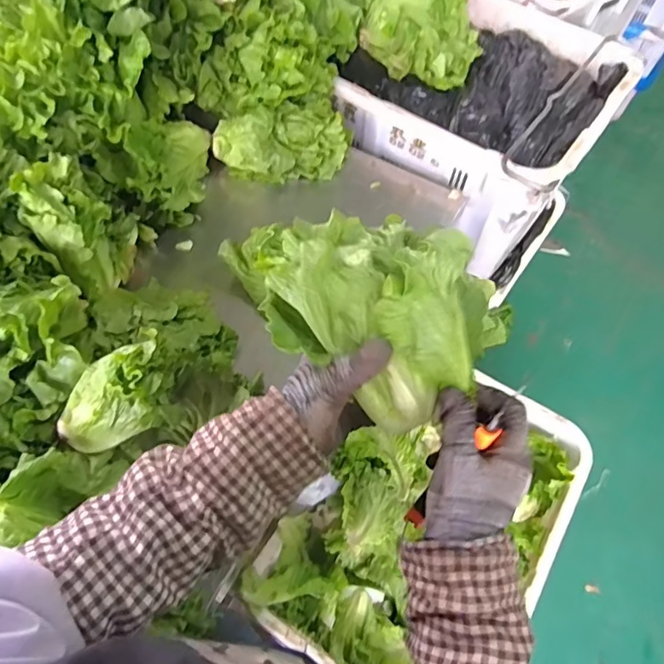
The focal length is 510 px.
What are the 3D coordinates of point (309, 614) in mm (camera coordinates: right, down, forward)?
(-44, 543, 978)

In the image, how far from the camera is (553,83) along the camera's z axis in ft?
3.108

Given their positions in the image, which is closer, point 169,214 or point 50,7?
point 50,7

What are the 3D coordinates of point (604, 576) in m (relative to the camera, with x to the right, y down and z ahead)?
(0.707, 0.634, 1.317)

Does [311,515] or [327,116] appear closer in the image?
[327,116]

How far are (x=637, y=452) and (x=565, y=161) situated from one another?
40.15 inches

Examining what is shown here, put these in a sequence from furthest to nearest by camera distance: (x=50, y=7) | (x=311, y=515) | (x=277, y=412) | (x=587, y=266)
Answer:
(x=587, y=266) > (x=311, y=515) > (x=50, y=7) > (x=277, y=412)

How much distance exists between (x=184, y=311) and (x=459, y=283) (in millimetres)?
362

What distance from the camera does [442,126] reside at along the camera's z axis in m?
0.893

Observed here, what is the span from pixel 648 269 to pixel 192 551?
1.993m

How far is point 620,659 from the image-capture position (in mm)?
1255

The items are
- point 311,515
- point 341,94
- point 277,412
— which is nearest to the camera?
point 277,412

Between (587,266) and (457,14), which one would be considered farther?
(587,266)

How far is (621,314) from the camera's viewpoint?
68.78 inches

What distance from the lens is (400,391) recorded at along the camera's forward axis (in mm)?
397

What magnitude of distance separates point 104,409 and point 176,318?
174 mm

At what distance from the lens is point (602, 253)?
1915mm

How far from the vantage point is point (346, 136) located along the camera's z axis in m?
0.841

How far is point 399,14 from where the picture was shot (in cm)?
93.6

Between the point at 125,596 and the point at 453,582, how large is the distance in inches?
8.23

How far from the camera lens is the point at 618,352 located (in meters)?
1.641

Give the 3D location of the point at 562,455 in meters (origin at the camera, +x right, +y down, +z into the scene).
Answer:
(0.503, 0.270, 1.112)

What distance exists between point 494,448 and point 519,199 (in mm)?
618
